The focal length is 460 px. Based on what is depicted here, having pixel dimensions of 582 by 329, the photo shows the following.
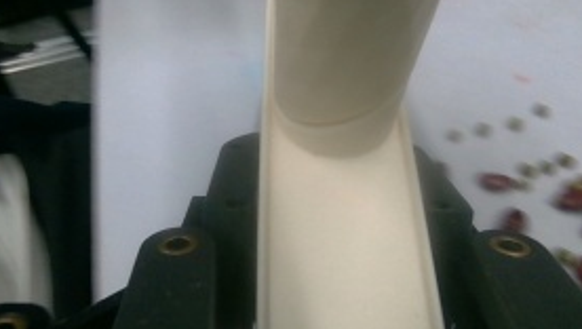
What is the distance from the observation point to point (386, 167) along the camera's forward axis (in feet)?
0.286

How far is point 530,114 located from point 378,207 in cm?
13.1

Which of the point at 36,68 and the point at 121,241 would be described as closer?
the point at 121,241

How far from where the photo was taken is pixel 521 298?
62mm

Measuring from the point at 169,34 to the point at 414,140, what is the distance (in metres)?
0.132

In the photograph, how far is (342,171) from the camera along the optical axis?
0.087 metres

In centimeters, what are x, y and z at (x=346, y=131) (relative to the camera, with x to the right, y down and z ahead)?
(1.1, -0.6, 8.7)

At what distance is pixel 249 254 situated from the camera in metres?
0.079

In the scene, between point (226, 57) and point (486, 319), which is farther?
point (226, 57)

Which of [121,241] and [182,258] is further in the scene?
[121,241]

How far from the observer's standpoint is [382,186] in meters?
0.085

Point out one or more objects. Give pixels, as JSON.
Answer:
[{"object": "handle", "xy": [363, 11]}]

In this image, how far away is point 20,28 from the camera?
4.368 feet

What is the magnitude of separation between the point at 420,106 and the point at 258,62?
7.6cm

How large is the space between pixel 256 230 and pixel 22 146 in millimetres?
247

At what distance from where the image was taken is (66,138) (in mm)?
272

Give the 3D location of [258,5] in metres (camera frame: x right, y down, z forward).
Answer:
(-0.017, -0.082, 0.236)

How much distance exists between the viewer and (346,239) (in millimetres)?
79
